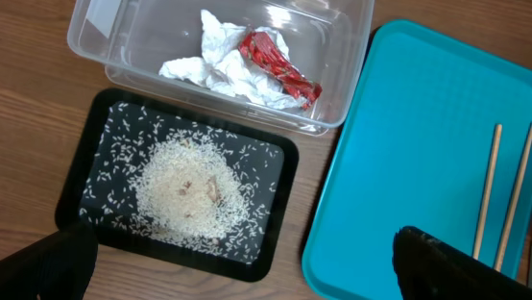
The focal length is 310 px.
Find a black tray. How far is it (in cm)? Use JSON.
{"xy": [114, 99], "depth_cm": 42.3}
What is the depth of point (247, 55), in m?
0.380
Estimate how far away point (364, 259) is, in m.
0.438
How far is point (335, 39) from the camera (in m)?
0.451
